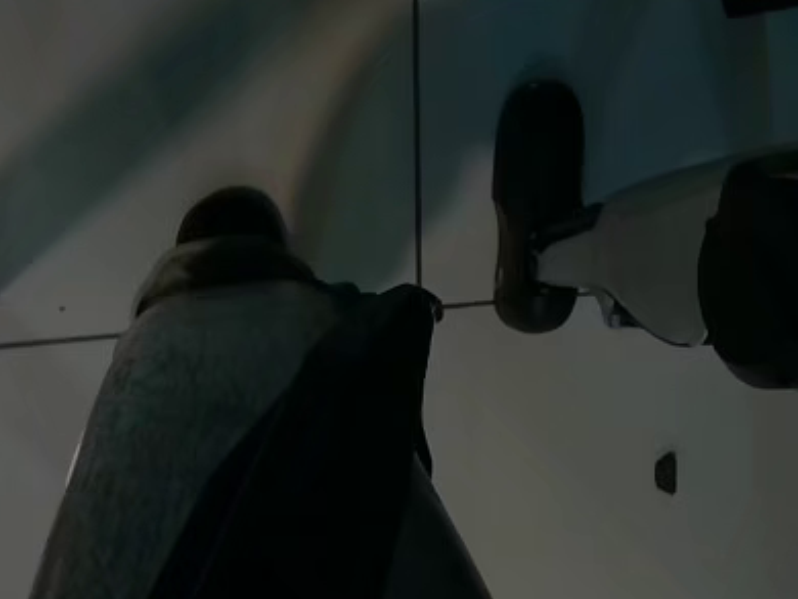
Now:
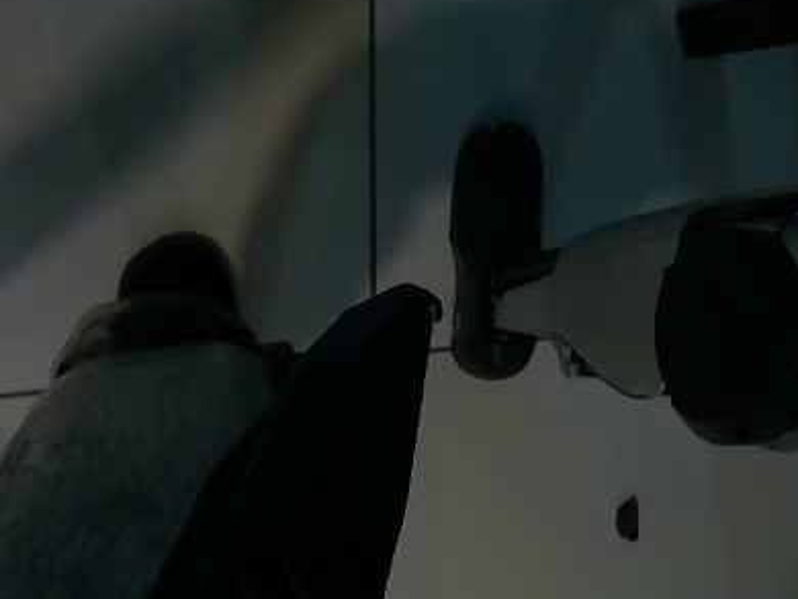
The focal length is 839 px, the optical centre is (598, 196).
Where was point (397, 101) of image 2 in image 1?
[441, 60]
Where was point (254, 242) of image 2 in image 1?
[304, 198]
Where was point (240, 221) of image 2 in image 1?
[291, 178]
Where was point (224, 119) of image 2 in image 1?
[274, 78]
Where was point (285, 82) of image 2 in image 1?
[332, 42]
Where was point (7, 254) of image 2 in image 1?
[74, 207]
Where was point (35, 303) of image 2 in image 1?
[101, 254]
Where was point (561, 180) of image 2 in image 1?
[602, 140]
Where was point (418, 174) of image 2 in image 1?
[461, 133]
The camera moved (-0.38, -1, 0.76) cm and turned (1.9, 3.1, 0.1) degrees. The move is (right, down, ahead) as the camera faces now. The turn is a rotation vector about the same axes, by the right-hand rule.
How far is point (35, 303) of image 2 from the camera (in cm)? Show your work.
Match in image 1: (101, 254)
Lens distortion: small
With the camera's turn undone = (101, 254) rotated by (-1.9, -3.1, -0.1) degrees = (36, 285)
Shift in y = 285 - 303 = -18 px
Pixels from centre = 285 - 196 = 89 px
Depth = (focal length * move down - pixels from centre * move ahead) / shift = (839 * (-1) - 89 * 0.76) / (-18) = (-839 - 67.64) / (-18) = -906.64 / (-18) = 50.4 cm
